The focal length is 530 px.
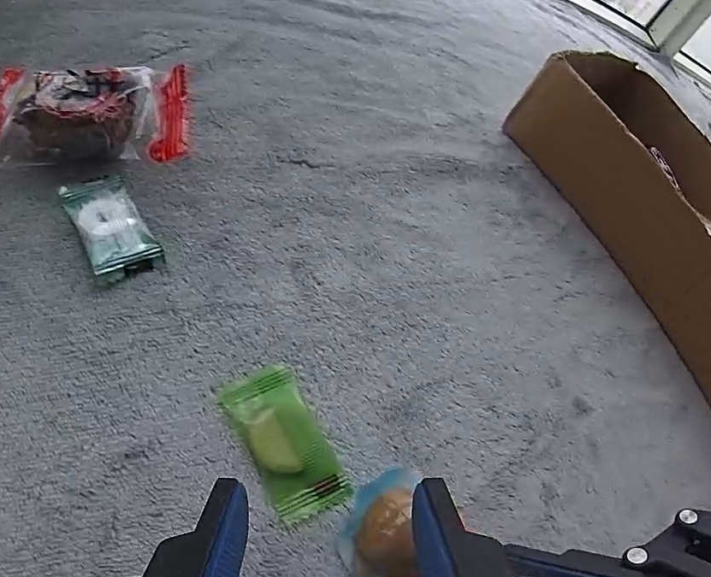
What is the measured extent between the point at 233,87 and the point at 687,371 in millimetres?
293

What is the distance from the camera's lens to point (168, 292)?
0.547 feet

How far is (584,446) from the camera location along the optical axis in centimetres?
20.0

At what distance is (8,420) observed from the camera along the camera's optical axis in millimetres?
124

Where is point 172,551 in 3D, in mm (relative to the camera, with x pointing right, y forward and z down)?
(-33, 82, 47)

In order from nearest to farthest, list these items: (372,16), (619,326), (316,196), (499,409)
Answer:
(499,409) < (316,196) < (619,326) < (372,16)

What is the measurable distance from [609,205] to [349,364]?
0.628ft

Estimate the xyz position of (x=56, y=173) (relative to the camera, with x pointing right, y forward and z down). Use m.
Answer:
(-0.112, 0.175, -0.047)

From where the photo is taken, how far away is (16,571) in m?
0.102

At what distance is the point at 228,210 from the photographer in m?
0.196

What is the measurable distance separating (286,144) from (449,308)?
102mm

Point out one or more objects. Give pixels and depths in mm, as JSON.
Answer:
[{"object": "dark green flat packet", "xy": [109, 230], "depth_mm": 165}, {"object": "bright green flat sachet", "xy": [286, 447], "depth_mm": 149}, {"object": "open brown cardboard box", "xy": [667, 234], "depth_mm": 250}]

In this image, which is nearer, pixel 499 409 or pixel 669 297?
pixel 499 409

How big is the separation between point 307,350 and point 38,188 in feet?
0.389

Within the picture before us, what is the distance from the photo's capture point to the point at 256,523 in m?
0.136

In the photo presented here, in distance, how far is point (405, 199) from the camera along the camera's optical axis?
0.782ft

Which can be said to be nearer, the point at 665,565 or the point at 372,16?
the point at 665,565

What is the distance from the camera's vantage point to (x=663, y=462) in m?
0.216
